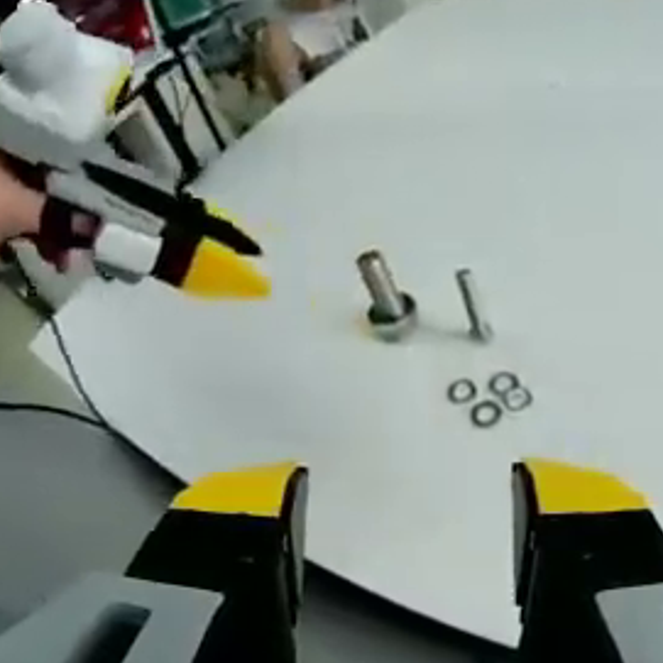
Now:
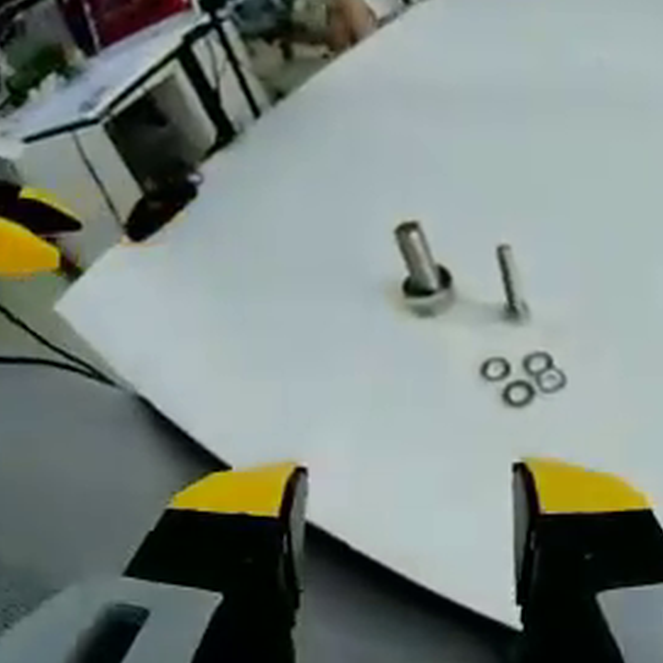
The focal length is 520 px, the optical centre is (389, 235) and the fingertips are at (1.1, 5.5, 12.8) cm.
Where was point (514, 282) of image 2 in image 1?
[477, 305]
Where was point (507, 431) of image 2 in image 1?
[477, 451]
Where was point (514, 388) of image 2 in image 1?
[482, 409]
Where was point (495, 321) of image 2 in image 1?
[459, 345]
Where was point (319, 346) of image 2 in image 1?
[288, 376]
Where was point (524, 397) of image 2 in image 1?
[492, 417]
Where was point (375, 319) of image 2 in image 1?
[341, 347]
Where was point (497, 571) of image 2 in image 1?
[483, 588]
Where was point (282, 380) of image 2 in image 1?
[254, 411]
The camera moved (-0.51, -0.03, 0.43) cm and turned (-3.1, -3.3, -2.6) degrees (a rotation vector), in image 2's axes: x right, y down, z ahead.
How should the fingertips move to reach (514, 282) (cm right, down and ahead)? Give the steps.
In image 1: (477, 305)
Lens distortion: small
Corrected for the turn = (477, 305) rotated by (3.1, 3.3, 2.6) degrees = (505, 282)
Shift in x = 505 - 514 = -9 px, too small to triangulate
Depth by eye ~ 31.5 cm
Right of the camera ~ 7.8 cm
Down from the camera ~ 2.9 cm
Offset = (right, down, depth) - fingertips = (7.8, 2.9, 31.5) - (1.1, 5.5, 12.8) = (6.7, -2.6, 18.7) cm
Is that point where the fingertips would close? no
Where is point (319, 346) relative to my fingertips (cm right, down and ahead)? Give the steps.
In image 1: (288, 376)
Lens distortion: small
Corrected for the turn = (288, 376) rotated by (3.1, 3.3, 2.6) degrees = (314, 341)
Shift in x = 314 - 319 = -5 px, too small to triangulate
Depth by eye ~ 37.2 cm
Right of the camera ~ -5.1 cm
Down from the camera ~ 8.1 cm
Offset = (right, down, depth) - fingertips = (-5.1, 8.1, 37.2) - (1.1, 5.5, 12.8) = (-6.2, 2.6, 24.4) cm
Is that point where the fingertips would close? no
